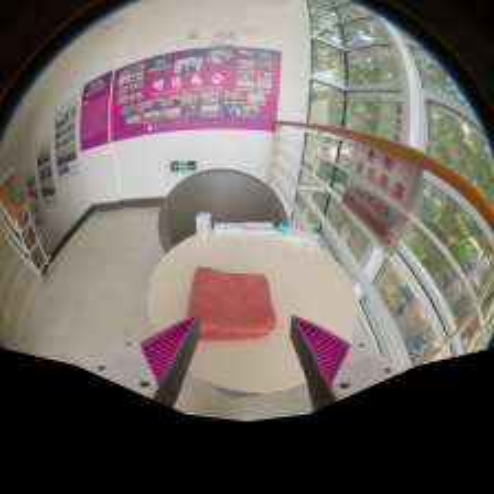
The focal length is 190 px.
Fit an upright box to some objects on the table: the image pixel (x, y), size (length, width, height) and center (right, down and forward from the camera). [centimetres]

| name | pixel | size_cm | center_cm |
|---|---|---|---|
| red folded towel | [230, 307] | [18.7, 17.9, 4.6] | [-3.9, 12.9, 43.3] |

